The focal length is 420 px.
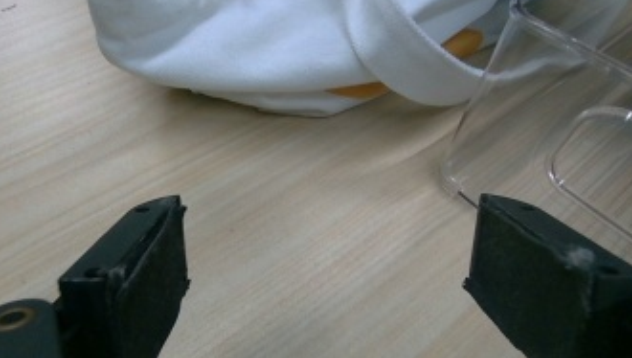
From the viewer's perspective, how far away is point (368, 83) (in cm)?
18.8

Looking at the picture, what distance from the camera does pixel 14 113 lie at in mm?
190

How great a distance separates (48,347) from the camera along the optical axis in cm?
5.5

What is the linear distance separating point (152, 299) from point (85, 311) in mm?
15

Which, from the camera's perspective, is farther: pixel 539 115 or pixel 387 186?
pixel 387 186

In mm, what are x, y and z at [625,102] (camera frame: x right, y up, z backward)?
(80, 20, -111)

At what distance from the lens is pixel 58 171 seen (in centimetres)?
17.1

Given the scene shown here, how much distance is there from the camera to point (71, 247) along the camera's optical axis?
15.0 cm

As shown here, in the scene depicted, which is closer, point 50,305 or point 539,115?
point 50,305

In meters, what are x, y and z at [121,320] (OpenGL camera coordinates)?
(-0.032, -0.023, -0.065)

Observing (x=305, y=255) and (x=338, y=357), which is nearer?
(x=338, y=357)

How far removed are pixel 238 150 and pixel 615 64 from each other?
0.136 meters

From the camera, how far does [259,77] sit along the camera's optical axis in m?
0.168

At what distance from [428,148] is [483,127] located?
0.044m

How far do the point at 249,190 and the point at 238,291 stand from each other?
45 mm

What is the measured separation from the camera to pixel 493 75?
0.136 metres

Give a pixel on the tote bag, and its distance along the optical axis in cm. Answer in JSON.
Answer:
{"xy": [274, 25], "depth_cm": 17.3}

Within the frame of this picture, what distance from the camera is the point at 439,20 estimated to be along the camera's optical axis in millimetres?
172
